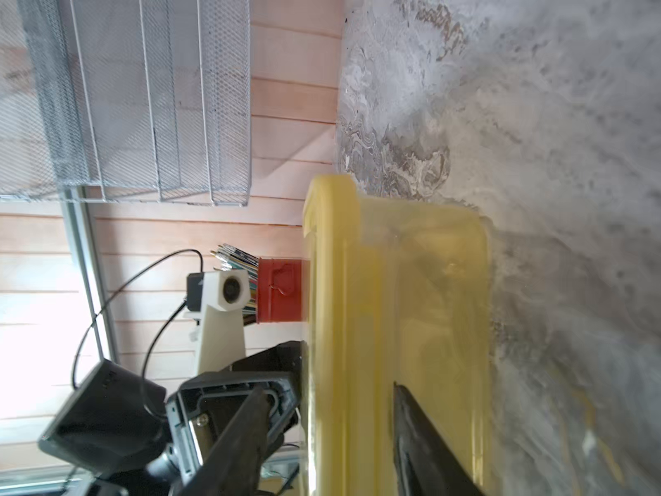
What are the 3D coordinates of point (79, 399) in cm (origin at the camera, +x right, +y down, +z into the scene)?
(-16.8, 9.4, 18.7)

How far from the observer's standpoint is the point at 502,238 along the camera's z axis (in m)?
0.11

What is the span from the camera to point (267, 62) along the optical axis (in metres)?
0.45

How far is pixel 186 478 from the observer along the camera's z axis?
0.521 feet

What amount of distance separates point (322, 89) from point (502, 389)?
1.579ft

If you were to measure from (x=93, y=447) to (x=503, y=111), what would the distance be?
300mm

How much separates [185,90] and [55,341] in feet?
1.76

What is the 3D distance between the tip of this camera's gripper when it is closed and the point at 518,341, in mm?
71

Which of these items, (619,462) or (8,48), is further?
(8,48)

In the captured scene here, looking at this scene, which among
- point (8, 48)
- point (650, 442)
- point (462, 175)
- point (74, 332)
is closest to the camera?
point (650, 442)

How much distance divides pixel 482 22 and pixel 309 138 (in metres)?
0.40

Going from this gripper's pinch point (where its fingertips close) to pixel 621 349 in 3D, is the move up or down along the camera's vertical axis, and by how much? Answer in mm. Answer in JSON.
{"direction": "up", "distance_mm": 25}

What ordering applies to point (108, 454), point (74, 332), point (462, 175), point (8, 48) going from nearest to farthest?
1. point (462, 175)
2. point (108, 454)
3. point (8, 48)
4. point (74, 332)

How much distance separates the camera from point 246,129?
16.26 inches

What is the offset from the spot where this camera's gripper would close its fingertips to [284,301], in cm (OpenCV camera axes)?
(-6.5, 2.0, 29.2)

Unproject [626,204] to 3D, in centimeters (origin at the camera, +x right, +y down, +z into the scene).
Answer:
(7.5, -1.0, 7.0)

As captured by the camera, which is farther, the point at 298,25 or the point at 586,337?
the point at 298,25

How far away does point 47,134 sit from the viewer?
15.29 inches

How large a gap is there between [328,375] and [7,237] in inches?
27.44

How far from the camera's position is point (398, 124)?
8.09 inches

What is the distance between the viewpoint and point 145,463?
20.9 cm

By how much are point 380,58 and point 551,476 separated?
0.887 feet

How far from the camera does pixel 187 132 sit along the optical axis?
1.368ft

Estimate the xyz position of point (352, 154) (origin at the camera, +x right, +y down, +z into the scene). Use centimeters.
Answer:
(2.6, -10.5, 33.3)

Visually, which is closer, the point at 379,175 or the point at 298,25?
the point at 379,175

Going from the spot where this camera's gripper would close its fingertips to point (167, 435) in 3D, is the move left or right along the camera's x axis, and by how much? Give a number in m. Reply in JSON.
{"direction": "left", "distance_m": 0.122}

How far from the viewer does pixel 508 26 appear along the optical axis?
105 mm
